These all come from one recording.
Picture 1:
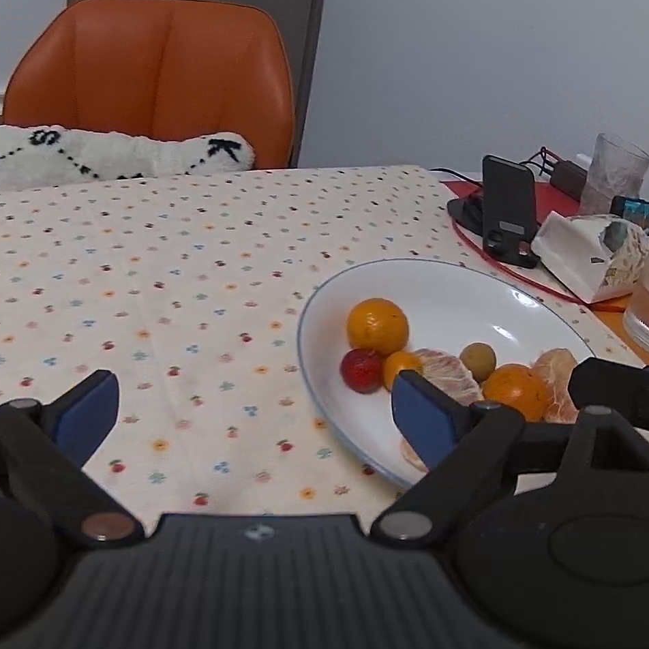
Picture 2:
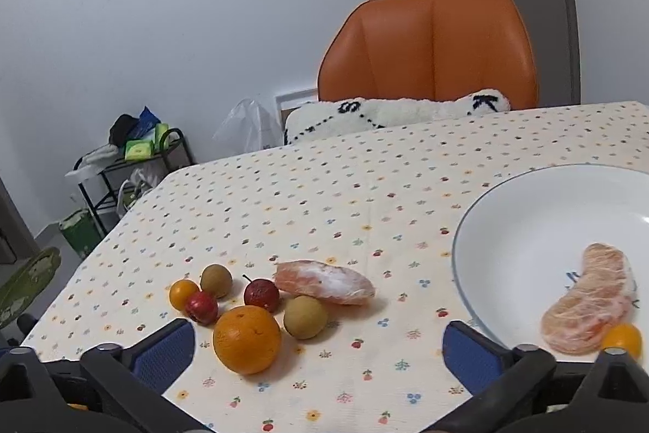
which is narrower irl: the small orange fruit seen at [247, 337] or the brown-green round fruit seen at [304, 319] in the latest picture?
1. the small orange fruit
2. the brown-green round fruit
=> 2
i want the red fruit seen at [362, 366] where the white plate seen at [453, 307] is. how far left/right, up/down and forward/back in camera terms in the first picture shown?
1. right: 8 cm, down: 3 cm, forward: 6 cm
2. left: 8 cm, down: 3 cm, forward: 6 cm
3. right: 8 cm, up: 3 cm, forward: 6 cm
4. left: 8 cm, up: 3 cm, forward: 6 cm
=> 3
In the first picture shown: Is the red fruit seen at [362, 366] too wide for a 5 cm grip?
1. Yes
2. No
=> 2
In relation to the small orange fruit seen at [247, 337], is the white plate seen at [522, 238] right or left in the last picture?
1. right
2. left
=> 1
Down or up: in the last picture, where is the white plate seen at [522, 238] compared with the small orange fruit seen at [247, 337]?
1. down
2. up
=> 2
